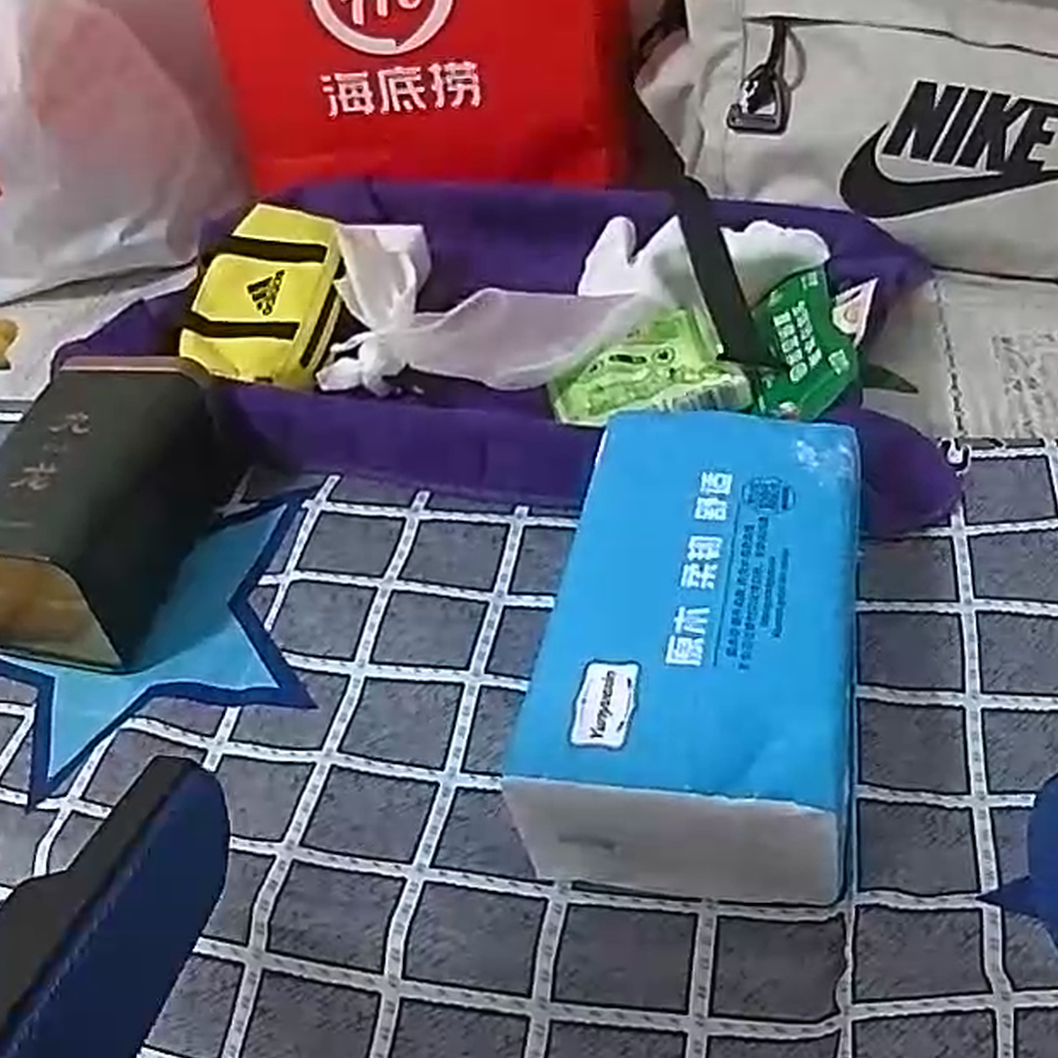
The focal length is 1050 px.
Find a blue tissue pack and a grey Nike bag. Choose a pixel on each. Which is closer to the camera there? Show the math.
Blue tissue pack: pixel (709, 661), depth ≈ 28.0 cm
Grey Nike bag: pixel (968, 98), depth ≈ 49.1 cm
Comparison: 28.0 < 49.1
Answer: blue tissue pack
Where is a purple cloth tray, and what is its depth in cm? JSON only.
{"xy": [435, 439], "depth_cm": 41.1}
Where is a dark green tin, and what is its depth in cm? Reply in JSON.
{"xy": [89, 514], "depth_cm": 34.3}
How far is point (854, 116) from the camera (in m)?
0.507
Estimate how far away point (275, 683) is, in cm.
35.7
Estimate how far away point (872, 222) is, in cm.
52.3
